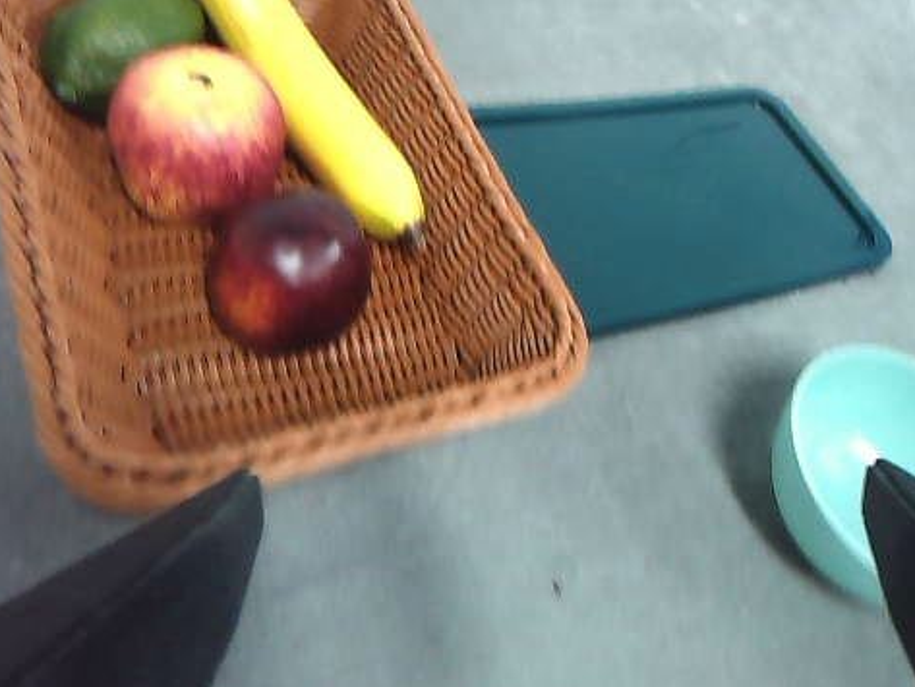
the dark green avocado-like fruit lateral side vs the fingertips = left
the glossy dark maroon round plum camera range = 32.9 centimetres
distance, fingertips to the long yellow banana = 34.6 centimetres
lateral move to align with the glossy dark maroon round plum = 10.4 centimetres to the left
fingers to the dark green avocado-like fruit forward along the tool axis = 29.1 centimetres
